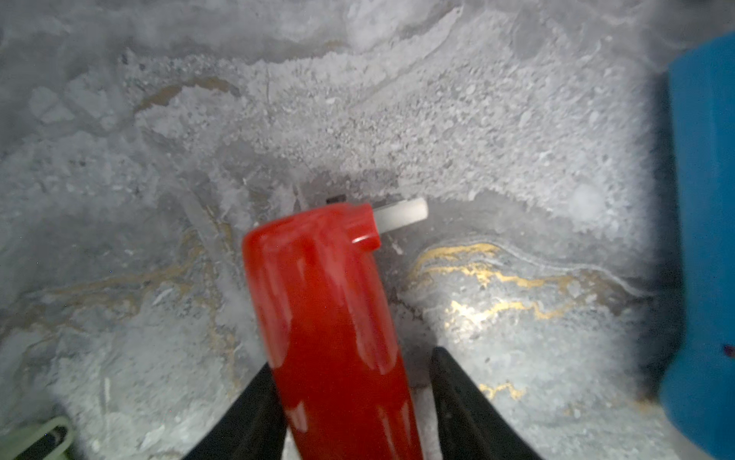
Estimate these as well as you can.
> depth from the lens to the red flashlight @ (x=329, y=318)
~2.4 inches.
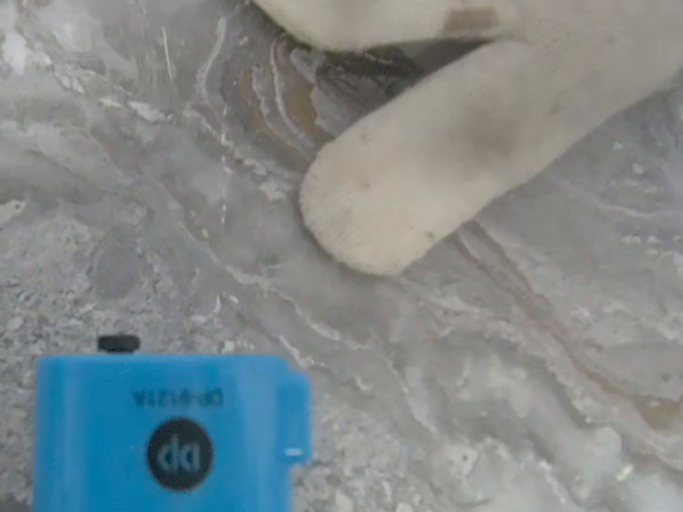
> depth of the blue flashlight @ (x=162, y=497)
~2.5 inches.
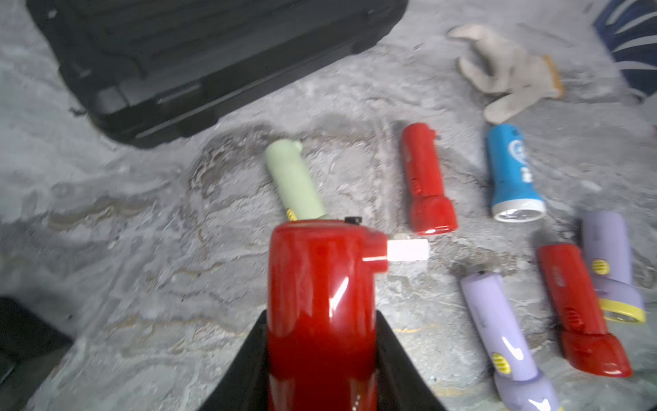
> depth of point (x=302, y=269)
~2.7 inches.
